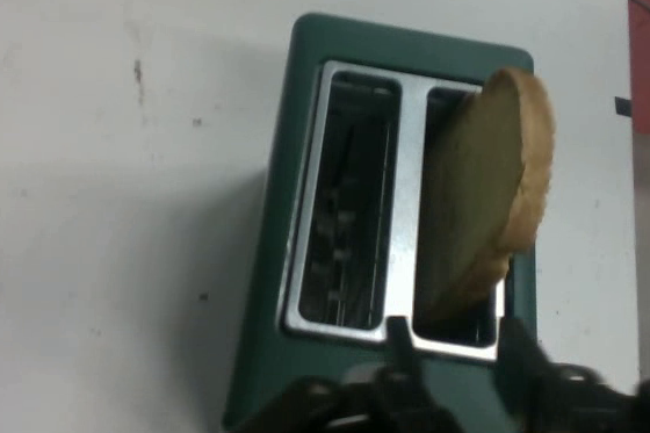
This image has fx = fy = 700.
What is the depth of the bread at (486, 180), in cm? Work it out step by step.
Physical span ≈ 10.4 cm
Edges: (475, 304), (496, 71)
Span in pixels = √((496 - 475)² + (304 - 71)²) = 234 px
Depth = focal length · physical span / span in pixels = 700 · 10.4 / 234 = 31.1 cm
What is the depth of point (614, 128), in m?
0.568
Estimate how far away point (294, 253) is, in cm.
29.7
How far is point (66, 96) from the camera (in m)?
0.506
